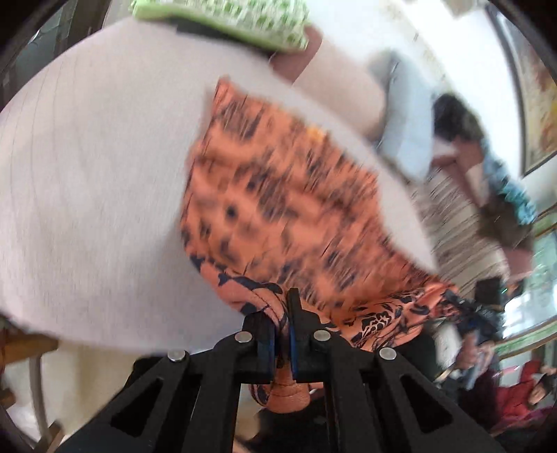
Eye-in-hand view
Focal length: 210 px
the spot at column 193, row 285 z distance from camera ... 21.4 cm
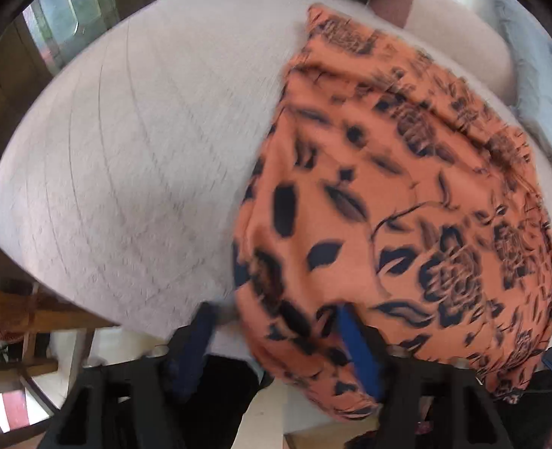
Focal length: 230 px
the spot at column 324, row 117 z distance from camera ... 14.7 cm
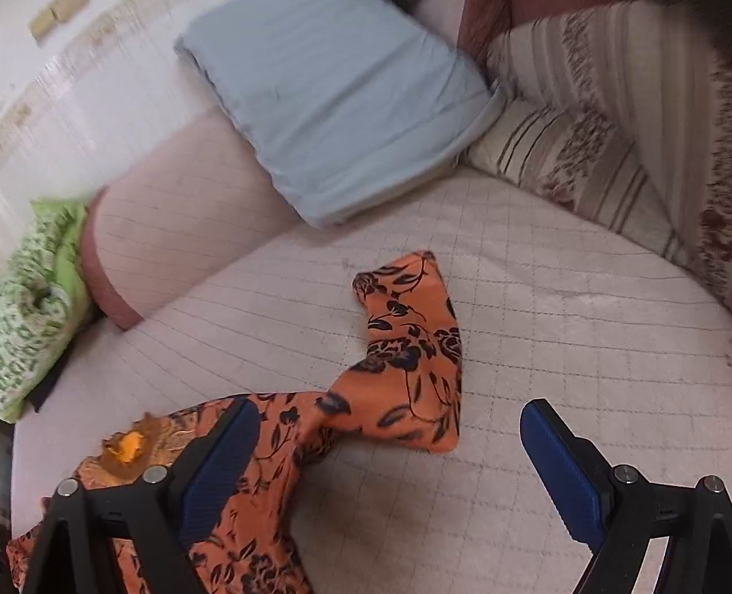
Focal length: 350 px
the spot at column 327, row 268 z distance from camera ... 48.8 cm
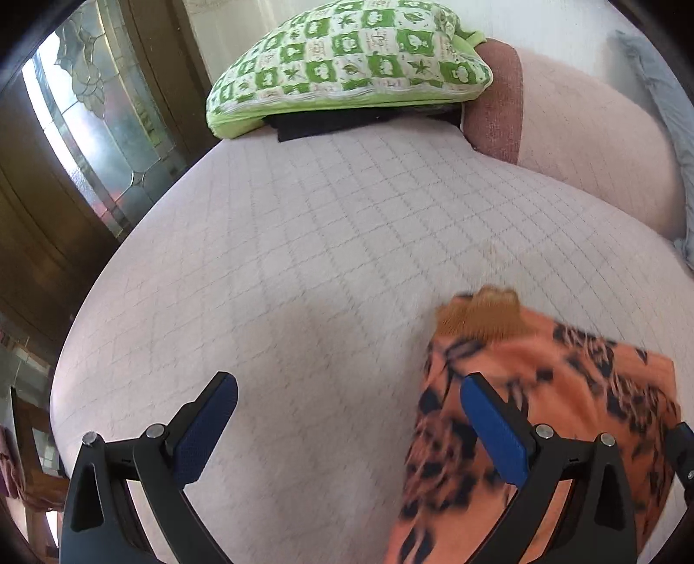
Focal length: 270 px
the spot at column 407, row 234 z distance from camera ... 24.6 cm
